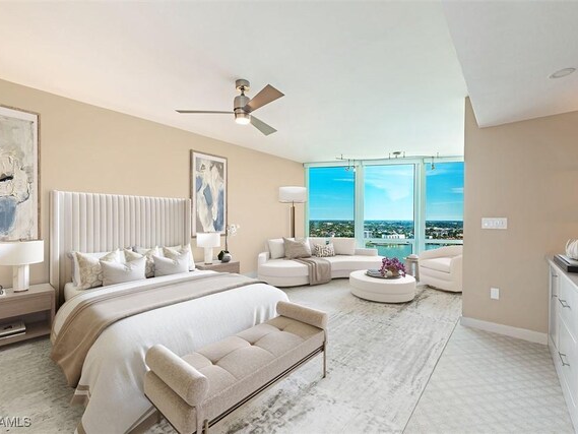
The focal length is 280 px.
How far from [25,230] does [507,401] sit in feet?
15.5

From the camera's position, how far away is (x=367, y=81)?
2814 mm

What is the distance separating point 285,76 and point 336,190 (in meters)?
4.93

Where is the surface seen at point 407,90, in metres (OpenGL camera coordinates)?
(1.28, 1.36, -3.02)

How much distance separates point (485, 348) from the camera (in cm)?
283

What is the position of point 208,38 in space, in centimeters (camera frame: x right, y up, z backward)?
(-62, 137, -211)

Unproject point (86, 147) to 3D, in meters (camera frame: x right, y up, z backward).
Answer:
(-2.55, 0.87, -3.45)

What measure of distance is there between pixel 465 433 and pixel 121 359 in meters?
2.17

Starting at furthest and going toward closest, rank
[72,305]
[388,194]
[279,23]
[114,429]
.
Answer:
[388,194] → [72,305] → [279,23] → [114,429]

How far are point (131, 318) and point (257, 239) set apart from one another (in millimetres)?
4071

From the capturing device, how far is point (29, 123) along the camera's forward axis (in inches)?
119

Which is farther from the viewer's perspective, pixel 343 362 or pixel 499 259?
pixel 499 259

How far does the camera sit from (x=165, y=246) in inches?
163

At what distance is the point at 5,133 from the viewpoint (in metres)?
2.87

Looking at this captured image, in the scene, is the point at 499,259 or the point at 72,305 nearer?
the point at 72,305

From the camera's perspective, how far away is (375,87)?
9.69 ft

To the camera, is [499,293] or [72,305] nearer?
[72,305]

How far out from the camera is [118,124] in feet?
12.3

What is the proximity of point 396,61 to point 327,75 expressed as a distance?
0.62 meters

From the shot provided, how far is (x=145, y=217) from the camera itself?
3937 mm

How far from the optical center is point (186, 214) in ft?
14.4

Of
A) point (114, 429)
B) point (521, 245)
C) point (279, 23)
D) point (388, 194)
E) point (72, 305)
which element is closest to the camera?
point (114, 429)

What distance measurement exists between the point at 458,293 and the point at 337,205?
11.3ft
